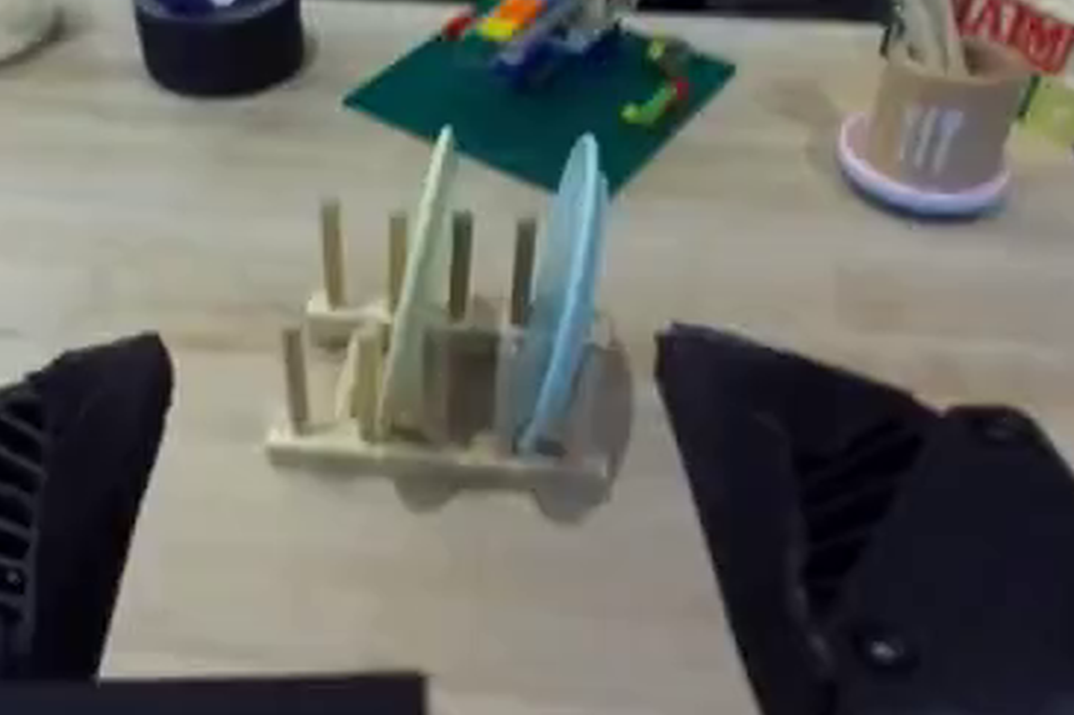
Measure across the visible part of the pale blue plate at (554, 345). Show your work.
True size ≈ 10.3 cm
Edge pixels: (536, 445), (592, 138)
Size in pixels = √((592 - 536)² + (445 - 138)²) = 312 px
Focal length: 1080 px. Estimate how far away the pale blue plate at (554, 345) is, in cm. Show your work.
Distance from the camera = focal length × true size / size in pixels = 1080 × 10.3 / 312 = 35.7 cm
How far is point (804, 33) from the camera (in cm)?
64.2
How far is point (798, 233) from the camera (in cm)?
50.5
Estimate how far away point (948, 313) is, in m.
0.465
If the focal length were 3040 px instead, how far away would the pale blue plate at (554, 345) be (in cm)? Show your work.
Distance from the camera = focal length × true size / size in pixels = 3040 × 10.3 / 312 = 100.4 cm
